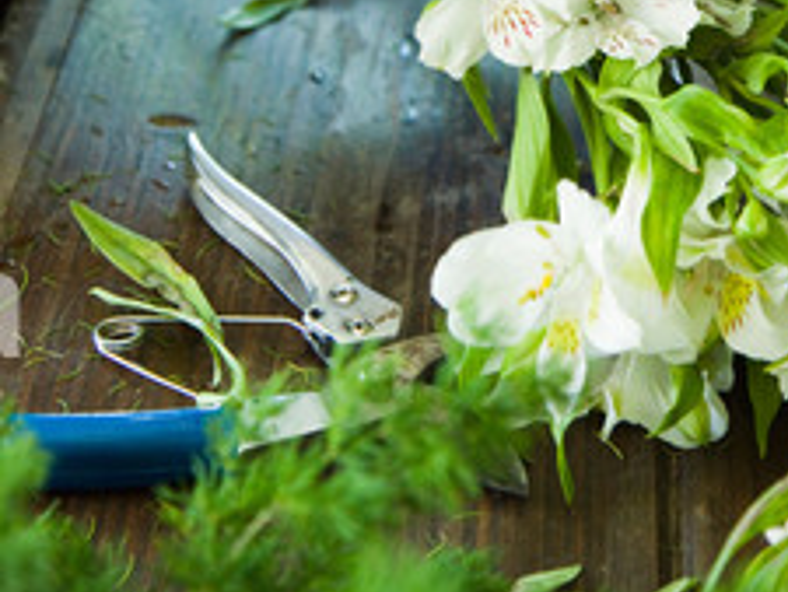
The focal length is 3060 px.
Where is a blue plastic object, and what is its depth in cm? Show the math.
Position in the image: (124, 446)
Edges: (12, 425), (215, 439)
Size in the image = sqrt((215 - 12)^2 + (439 - 425)^2) = 203 px
Actual size: about 8.0 cm
Depth = focal length * actual size / size in the image = 3060 * 8.0 / 203 = 120.6 cm
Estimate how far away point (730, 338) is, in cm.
117.9
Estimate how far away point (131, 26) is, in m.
1.48
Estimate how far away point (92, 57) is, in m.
1.46
